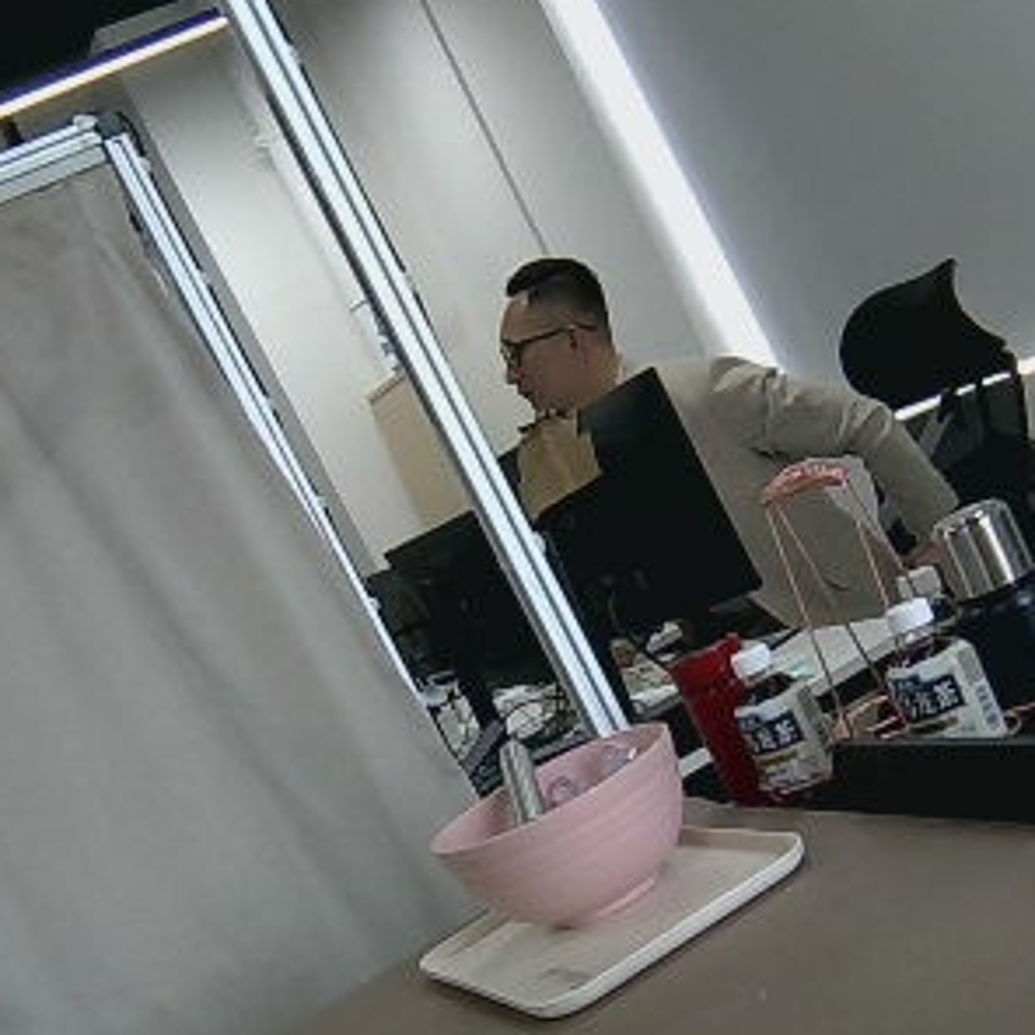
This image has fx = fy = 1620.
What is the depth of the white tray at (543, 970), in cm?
117.1
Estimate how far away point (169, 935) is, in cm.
184.8
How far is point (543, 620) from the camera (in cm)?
138.5
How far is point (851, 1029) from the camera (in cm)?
78.6
